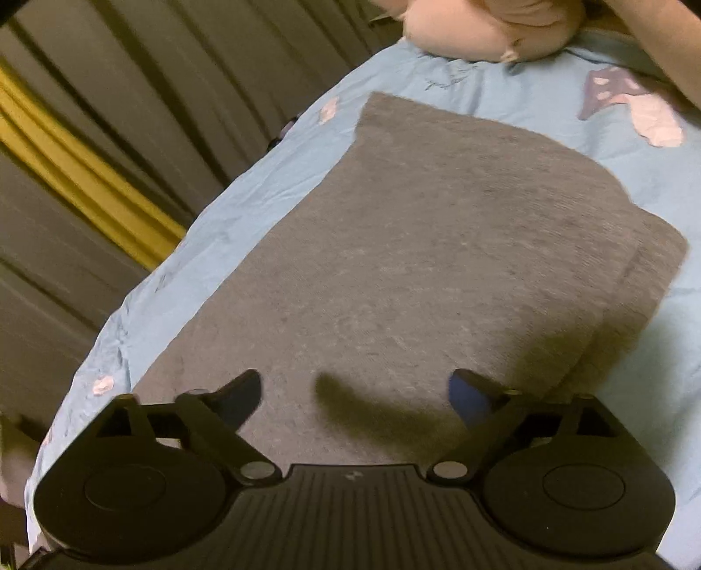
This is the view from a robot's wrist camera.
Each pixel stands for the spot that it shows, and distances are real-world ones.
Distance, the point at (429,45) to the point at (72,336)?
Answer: 153.2 centimeters.
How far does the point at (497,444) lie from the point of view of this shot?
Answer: 6.4 centimeters.
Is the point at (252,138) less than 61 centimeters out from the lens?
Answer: No.
